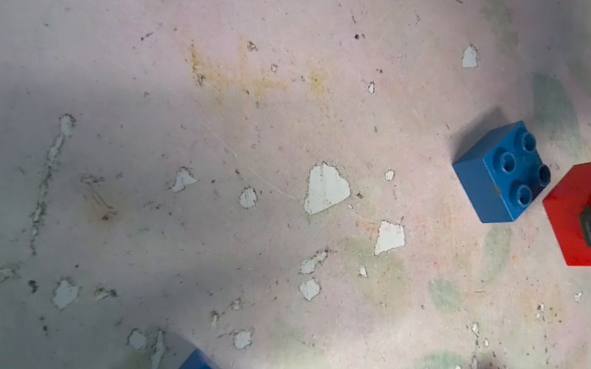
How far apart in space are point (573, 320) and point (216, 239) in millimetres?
194

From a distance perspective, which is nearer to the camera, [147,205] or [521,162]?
[147,205]

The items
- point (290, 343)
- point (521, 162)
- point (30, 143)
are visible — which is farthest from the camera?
point (521, 162)

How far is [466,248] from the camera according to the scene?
182 millimetres

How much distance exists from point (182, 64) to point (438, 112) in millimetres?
110

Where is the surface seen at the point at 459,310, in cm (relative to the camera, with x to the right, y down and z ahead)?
(7.6, 5.5, 17.9)

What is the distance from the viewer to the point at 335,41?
168mm

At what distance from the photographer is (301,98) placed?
0.16 m

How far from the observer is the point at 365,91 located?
0.560ft

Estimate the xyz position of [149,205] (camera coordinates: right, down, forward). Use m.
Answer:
(-0.047, 0.007, 0.140)

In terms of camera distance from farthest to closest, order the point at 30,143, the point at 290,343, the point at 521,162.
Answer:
the point at 521,162 → the point at 290,343 → the point at 30,143

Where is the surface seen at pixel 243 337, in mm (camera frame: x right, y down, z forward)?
(-18, 52, 146)

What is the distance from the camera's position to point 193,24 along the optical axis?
15.0 centimetres

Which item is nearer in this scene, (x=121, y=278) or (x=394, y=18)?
(x=121, y=278)

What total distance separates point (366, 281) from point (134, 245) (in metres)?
0.09

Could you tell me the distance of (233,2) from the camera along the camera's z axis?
0.508ft

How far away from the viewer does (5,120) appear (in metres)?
0.13

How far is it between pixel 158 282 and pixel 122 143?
4.4 cm

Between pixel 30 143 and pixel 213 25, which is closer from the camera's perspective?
pixel 30 143

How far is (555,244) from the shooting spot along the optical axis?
0.20 m

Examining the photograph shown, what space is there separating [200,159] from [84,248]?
44 millimetres

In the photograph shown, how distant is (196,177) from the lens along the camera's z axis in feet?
0.48

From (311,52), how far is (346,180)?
0.05 meters
